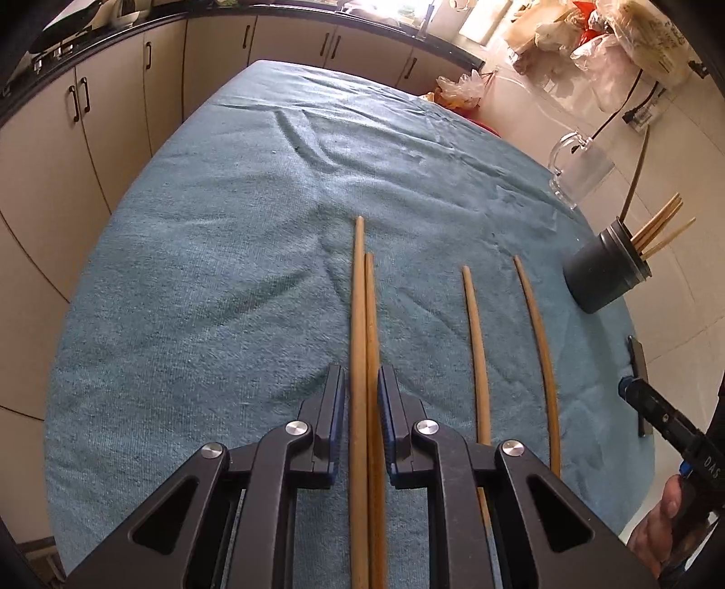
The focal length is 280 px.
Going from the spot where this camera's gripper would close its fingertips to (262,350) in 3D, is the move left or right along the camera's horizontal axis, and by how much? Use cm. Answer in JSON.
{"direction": "left", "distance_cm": 4.6}

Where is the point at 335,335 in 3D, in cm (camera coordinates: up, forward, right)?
(-1.7, 14.0, -1.2)

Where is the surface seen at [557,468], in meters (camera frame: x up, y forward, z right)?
(-0.118, 0.134, 0.140)

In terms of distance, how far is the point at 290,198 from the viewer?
6.83 inches

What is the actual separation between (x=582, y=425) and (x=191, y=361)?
0.293m

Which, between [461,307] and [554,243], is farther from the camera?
[554,243]

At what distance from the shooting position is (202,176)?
15.8 centimetres

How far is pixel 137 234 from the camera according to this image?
122 millimetres

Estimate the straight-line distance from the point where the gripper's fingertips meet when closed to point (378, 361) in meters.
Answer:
0.013

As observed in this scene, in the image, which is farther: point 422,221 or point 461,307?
point 422,221

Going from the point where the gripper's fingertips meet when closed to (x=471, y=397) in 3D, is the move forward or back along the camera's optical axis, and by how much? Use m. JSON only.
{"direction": "forward", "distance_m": 0.019}

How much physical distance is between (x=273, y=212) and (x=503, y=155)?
42.7 cm

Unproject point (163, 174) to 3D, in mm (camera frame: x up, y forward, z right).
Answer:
(92, 147, -141)

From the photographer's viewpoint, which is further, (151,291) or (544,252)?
(544,252)

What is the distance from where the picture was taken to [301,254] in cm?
15.6

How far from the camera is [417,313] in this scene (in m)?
0.164

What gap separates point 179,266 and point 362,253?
0.353ft

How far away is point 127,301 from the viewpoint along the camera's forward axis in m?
0.105

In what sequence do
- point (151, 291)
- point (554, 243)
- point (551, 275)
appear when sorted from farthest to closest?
point (554, 243) > point (551, 275) > point (151, 291)

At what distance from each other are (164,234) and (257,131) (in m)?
0.135

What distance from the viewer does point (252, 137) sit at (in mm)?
195

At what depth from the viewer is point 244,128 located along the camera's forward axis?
0.198m

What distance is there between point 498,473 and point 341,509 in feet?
0.247

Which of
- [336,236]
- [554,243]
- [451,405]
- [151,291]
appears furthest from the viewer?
[554,243]

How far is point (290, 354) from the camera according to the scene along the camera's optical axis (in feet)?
0.417

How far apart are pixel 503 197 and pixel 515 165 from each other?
0.586ft

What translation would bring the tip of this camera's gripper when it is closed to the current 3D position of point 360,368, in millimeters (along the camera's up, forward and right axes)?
(3, 0, 1)
